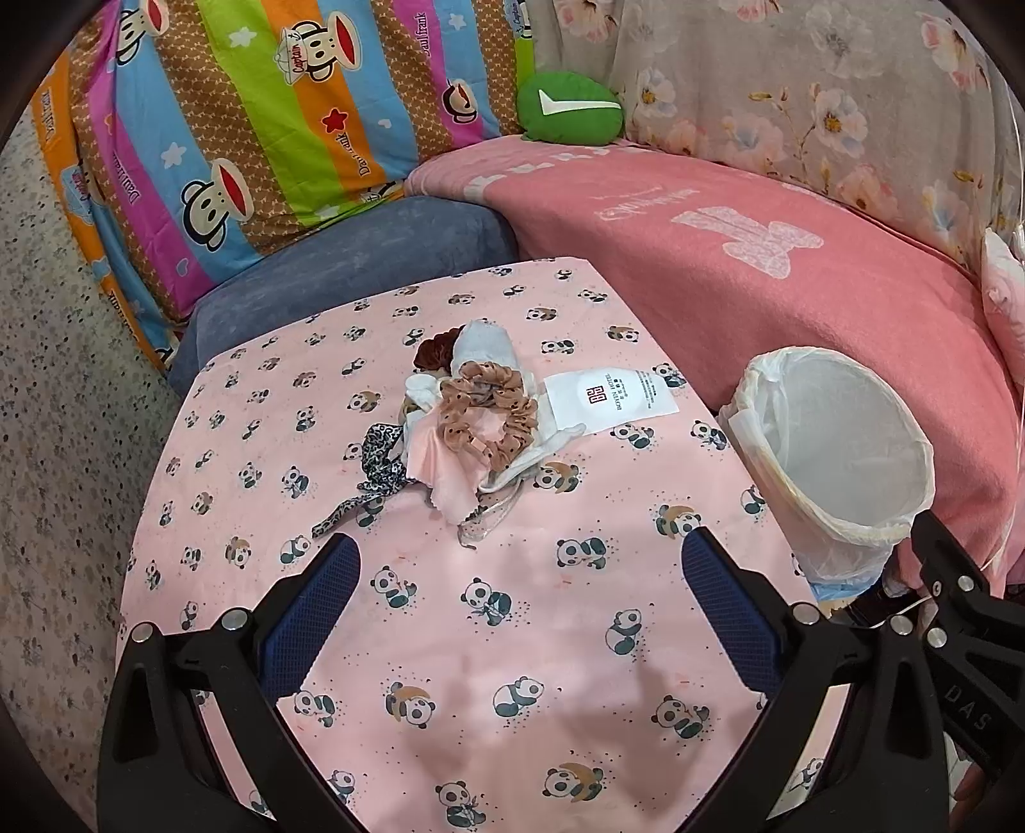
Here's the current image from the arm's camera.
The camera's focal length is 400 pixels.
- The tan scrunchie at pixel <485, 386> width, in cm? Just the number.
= 7.3
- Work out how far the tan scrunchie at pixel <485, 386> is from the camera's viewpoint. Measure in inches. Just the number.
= 11.0
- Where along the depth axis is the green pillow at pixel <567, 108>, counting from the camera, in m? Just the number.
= 0.954
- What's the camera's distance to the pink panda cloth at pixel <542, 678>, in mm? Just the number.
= 206
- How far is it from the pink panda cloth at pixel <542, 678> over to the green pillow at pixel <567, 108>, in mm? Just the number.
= 1370
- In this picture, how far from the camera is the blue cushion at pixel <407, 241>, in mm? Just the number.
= 726
